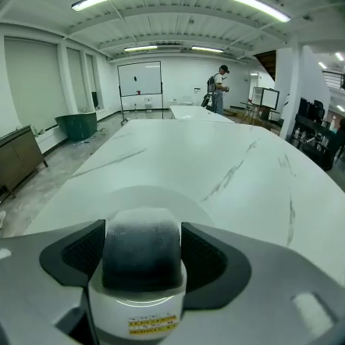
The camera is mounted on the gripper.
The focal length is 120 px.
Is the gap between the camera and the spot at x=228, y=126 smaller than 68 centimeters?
Yes
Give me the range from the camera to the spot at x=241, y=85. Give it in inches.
176.1 inches
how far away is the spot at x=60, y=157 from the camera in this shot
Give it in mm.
1640 millimeters
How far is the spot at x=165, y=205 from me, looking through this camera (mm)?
155 millimeters
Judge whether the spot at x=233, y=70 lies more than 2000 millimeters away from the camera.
Yes
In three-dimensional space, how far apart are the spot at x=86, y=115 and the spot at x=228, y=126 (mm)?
2905 millimeters
